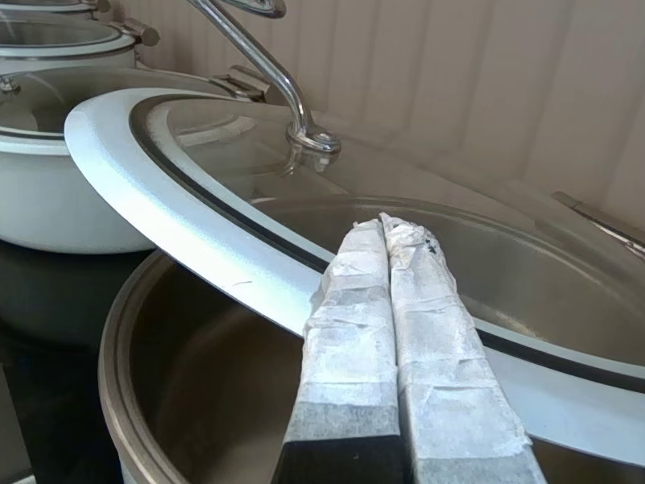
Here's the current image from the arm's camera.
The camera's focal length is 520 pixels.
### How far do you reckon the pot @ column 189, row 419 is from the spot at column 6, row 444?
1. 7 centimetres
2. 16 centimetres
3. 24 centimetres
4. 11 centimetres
4

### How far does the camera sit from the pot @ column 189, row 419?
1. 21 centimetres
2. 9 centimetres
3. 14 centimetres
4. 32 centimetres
4

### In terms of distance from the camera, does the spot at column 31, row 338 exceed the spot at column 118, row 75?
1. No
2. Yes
1

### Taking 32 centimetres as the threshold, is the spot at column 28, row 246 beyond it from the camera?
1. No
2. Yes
2

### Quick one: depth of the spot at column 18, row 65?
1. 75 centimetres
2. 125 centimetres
1

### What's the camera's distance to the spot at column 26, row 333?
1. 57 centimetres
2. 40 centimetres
2

